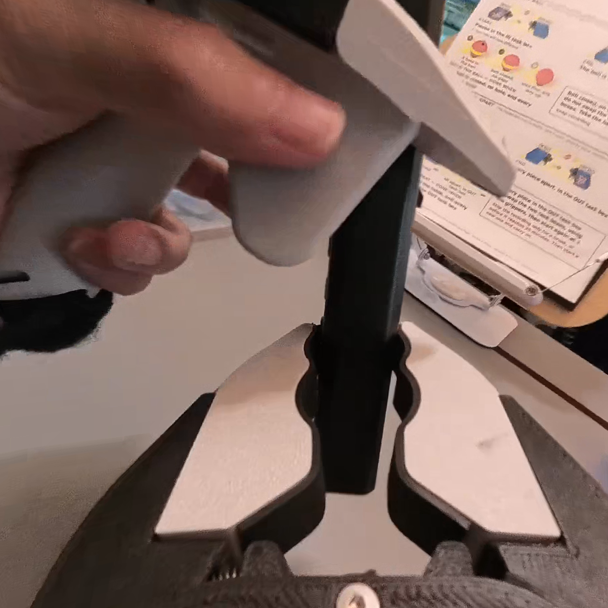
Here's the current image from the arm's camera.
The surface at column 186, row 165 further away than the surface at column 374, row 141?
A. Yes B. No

A.

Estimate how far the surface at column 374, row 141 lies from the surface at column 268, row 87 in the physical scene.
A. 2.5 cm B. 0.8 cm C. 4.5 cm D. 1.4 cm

A.

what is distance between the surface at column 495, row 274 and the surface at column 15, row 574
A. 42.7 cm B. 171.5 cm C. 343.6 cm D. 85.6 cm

A.

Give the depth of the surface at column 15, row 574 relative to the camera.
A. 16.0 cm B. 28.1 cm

A.

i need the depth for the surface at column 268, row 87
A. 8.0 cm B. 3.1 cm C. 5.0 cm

A.

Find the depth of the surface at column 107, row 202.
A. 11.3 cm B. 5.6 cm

A.

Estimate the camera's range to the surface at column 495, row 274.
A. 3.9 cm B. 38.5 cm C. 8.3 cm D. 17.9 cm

B.

